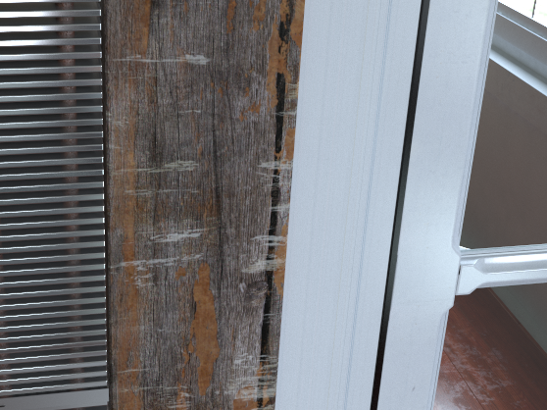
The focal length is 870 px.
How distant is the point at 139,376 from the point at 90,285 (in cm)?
11

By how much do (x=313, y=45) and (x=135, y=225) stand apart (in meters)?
0.20

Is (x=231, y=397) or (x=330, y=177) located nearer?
(x=330, y=177)

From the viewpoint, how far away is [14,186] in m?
0.65

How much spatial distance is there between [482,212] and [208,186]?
264 mm

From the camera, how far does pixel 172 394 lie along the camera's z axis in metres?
0.79

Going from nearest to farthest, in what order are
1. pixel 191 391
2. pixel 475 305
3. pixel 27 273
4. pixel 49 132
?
pixel 49 132
pixel 27 273
pixel 191 391
pixel 475 305

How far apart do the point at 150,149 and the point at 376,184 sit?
0.20m

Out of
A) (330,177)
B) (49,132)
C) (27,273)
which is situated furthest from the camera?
(330,177)

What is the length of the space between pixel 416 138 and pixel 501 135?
87 mm

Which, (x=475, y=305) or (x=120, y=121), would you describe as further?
(x=475, y=305)

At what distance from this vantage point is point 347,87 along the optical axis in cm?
70

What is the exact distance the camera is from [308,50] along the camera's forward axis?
2.22 ft

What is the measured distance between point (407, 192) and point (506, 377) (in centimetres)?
26

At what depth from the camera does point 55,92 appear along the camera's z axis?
62 centimetres

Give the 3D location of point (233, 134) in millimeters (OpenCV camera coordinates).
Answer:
(-31, -55, 686)

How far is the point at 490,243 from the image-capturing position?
83 centimetres

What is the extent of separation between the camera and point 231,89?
2.19 feet

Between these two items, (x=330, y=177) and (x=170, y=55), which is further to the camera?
(x=330, y=177)

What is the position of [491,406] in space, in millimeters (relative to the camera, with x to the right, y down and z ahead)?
(218, 201, 926)

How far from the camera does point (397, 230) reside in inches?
30.6

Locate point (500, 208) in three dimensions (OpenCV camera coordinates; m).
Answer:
(0.20, 0.00, 0.81)

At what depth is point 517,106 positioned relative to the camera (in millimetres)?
764
